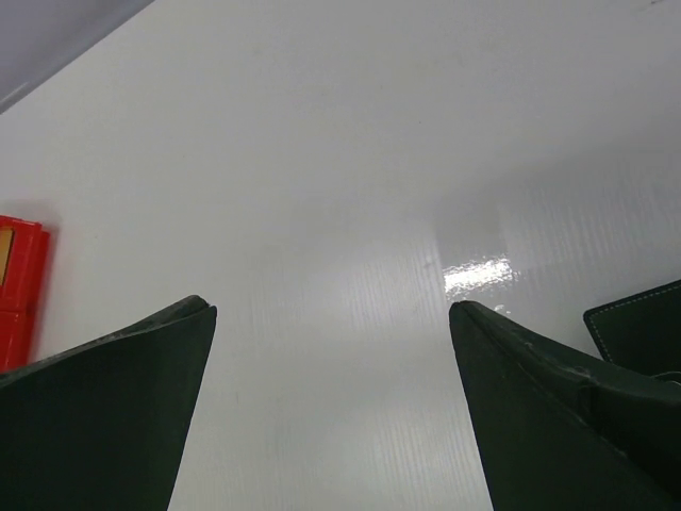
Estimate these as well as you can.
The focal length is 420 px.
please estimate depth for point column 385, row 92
0.363 m
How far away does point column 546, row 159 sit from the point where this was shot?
0.299 m
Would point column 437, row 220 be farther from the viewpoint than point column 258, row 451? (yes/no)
no
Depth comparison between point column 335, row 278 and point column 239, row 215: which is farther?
point column 239, row 215
